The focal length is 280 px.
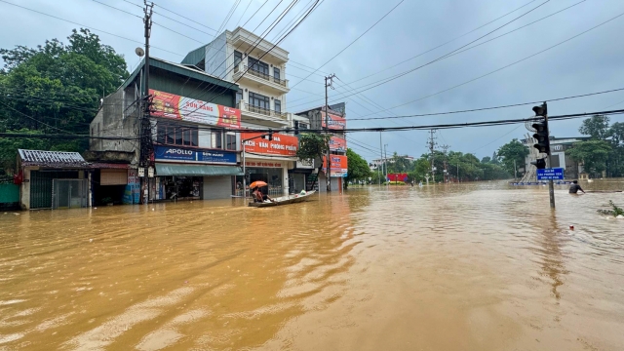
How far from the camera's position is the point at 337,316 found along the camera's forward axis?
2.97m

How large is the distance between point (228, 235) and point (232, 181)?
1860 cm

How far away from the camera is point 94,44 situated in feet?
101

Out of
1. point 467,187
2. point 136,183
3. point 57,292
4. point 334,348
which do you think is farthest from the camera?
point 467,187

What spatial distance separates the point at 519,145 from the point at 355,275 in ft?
246

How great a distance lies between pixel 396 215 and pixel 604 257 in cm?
652

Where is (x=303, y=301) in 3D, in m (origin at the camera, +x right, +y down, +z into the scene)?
(-0.10, 1.54, 3.38)

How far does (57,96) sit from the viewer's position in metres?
21.5

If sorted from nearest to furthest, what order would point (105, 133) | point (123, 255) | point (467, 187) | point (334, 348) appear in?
point (334, 348), point (123, 255), point (105, 133), point (467, 187)

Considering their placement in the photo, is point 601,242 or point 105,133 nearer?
point 601,242

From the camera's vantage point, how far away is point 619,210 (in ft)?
30.3

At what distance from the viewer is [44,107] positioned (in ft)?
70.9

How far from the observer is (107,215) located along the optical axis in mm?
12383

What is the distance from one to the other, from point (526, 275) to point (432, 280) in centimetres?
147

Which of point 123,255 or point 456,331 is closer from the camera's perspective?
point 456,331

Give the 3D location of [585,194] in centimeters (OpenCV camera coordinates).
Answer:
(1876, 130, 1892)

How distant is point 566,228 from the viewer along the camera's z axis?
7.66m

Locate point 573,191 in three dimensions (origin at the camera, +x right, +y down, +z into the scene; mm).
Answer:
(18356, 1128, 19344)

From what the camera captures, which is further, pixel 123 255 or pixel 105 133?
pixel 105 133

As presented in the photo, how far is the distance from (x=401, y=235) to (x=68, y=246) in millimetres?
8150

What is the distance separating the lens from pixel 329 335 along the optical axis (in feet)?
8.53

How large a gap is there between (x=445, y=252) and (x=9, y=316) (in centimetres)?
655

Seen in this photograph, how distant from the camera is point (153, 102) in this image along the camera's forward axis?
57.5ft
